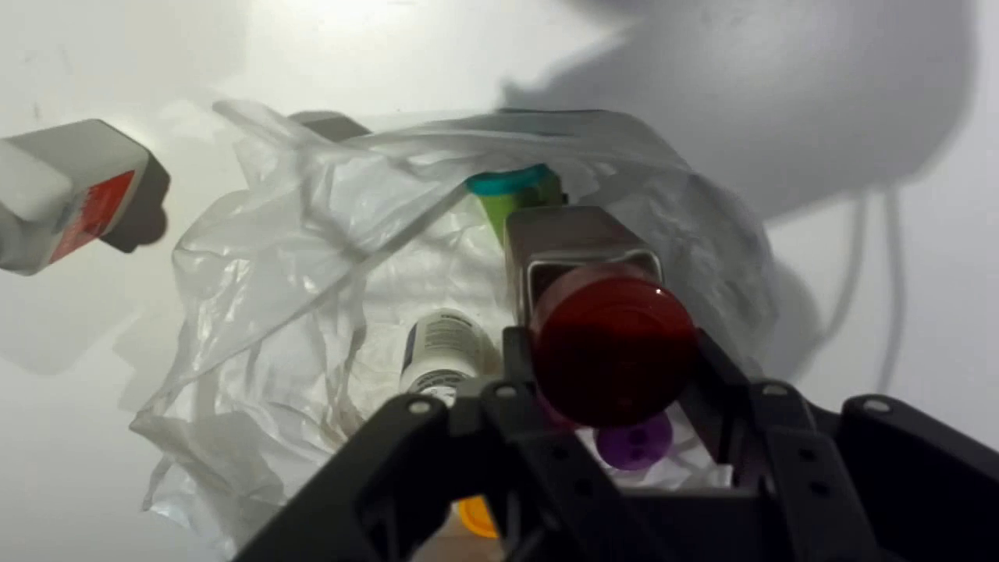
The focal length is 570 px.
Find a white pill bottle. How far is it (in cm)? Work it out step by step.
Position in the image: (446, 342)
Edges: (406, 344), (484, 367)
Size in pixels = √((484 - 406)² + (367 - 344)²) = 81 px
True size ≈ 4.7 cm
Distance from the camera = focal length · true size / size in pixels = 570 · 4.7 / 81 = 33.1 cm
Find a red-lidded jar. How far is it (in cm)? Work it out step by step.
Position in the image: (612, 325)
Edges: (533, 352), (695, 336)
Size in pixels = √((695 - 533)² + (352 - 336)²) = 163 px
True size ≈ 4.2 cm
Distance from the camera = focal length · true size / size in pixels = 570 · 4.2 / 163 = 14.7 cm
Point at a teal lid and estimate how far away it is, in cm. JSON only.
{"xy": [518, 180], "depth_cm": 27.3}
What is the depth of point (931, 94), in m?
0.315
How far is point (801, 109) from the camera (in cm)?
31.4
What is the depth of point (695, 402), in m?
0.151
